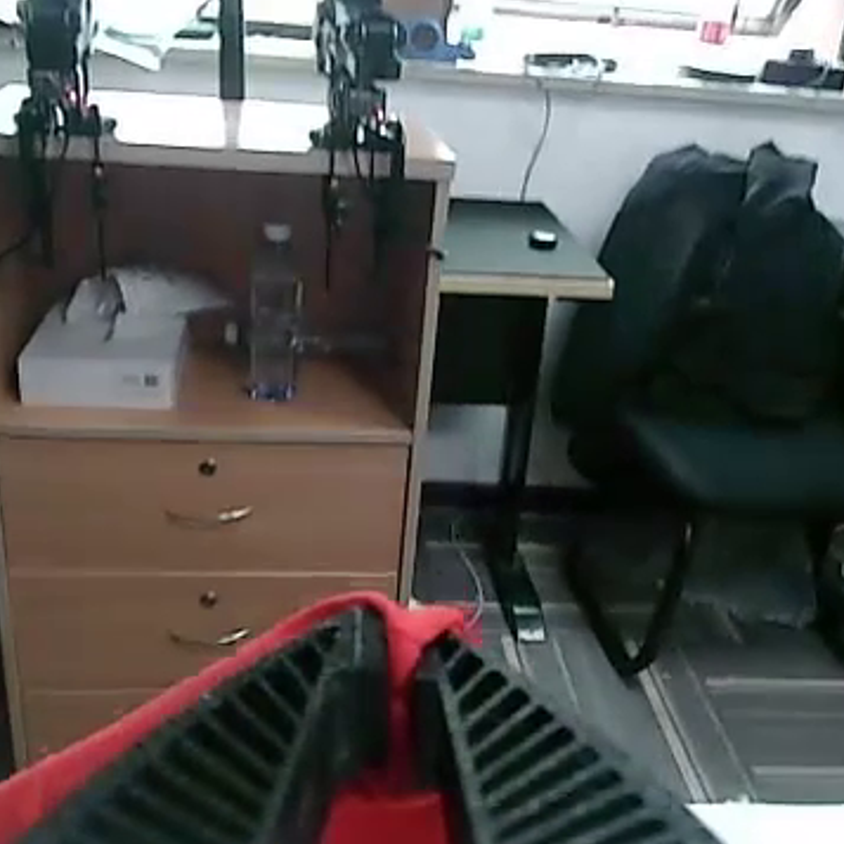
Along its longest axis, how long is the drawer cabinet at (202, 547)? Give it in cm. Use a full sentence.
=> The length of the drawer cabinet at (202, 547) is about 53.3 centimetres.
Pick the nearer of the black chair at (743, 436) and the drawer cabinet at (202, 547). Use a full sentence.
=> From the camera's viewpoint, the closer of the black chair at (743, 436) and the drawer cabinet at (202, 547) is the drawer cabinet.
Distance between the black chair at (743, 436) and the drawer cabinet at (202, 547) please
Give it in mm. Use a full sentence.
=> The segment joining the black chair at (743, 436) and the drawer cabinet at (202, 547) has a length of 1068 millimetres.
